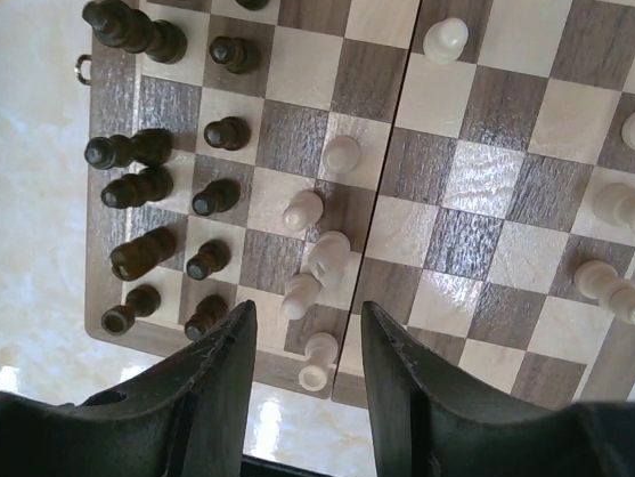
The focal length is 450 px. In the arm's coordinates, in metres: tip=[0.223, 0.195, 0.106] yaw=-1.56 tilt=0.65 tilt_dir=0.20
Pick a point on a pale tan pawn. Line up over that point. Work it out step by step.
Pale tan pawn: at (597, 281)
Going straight down, the gripper lands at: (321, 281)
Offset right in the image ≈ 0.117 m
Offset up in the image ≈ -0.003 m
Image right, in the arm's axes = (cos(yaw), sin(yaw)) = (cos(-1.56), sin(-1.56)) = (0.011, -1.000)
Image up, in the arm's axes = (-sin(yaw), cos(yaw)) = (1.000, 0.011)
Move = offset right × image right + offset up × image up = 0.117 × (0.011, -1.000) + (-0.003) × (1.000, 0.011) = (-0.002, -0.117) m
Goal = tip + move = (0.223, 0.195) + (-0.002, -0.117) = (0.221, 0.078) m
Distance to move = √((-0.002)² + (-0.117)²) = 0.117 m
Lined up before moving (within 0.02 m)? 0.117 ≥ 0.02, so no
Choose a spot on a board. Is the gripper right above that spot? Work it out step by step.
Board: at (491, 148)
Going straight down, the gripper lands at: (321, 281)
Offset right in the image ≈ 0.070 m
Offset up in the image ≈ 0.052 m
Image right, in the arm's axes = (cos(yaw), sin(yaw)) = (cos(-1.56), sin(-1.56)) = (0.011, -1.000)
Image up, in the arm's axes = (-sin(yaw), cos(yaw)) = (1.000, 0.011)
Move = offset right × image right + offset up × image up = 0.070 × (0.011, -1.000) + 0.052 × (1.000, 0.011) = (0.053, -0.069) m
Goal = tip + move = (0.223, 0.195) + (0.053, -0.069) = (0.276, 0.126) m
Distance to move = √(0.053² + (-0.069)²) = 0.087 m
Lined up (within 0.02 m)? 0.087 ≥ 0.02, so no
